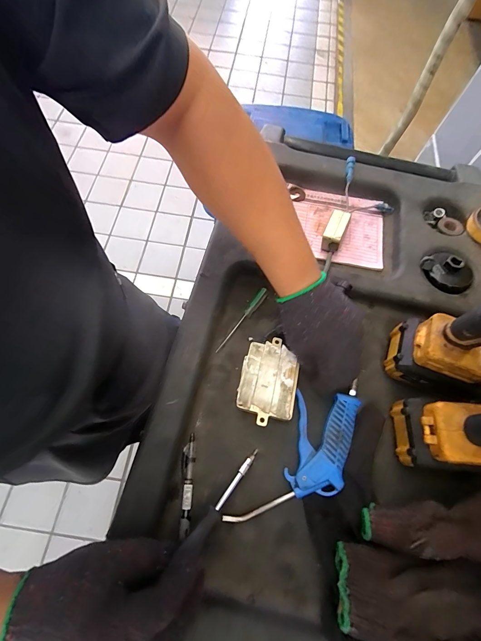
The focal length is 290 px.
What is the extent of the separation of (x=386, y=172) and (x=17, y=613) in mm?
718

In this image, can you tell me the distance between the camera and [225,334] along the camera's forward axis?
0.421 meters

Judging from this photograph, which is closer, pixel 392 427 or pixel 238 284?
pixel 392 427

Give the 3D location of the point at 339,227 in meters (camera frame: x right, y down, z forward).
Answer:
(0.155, -0.145, 0.457)

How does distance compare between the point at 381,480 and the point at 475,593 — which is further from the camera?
the point at 381,480

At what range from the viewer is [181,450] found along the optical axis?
349mm

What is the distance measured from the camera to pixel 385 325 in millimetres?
440

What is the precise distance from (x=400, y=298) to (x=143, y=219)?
1522 mm

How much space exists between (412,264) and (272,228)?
268 mm

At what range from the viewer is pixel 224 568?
0.319 meters

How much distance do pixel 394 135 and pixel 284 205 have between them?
0.942m

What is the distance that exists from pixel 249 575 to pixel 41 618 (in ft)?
0.650

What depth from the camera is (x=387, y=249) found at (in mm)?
495

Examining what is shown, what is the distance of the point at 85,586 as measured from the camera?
23.3cm

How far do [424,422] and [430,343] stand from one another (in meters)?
0.089

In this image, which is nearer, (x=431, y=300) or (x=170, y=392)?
(x=170, y=392)

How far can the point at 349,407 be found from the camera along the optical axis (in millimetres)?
369

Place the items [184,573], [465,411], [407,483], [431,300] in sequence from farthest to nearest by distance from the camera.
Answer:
1. [431,300]
2. [407,483]
3. [465,411]
4. [184,573]

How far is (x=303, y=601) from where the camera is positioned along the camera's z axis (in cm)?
31.1

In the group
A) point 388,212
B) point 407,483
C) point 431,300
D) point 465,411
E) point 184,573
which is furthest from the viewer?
point 388,212

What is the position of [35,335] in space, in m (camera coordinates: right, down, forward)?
(-0.176, 0.013, 0.252)

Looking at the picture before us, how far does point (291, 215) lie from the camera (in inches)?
12.62

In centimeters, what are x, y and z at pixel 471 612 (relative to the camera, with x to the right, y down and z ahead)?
(20.6, 26.1, 26.2)
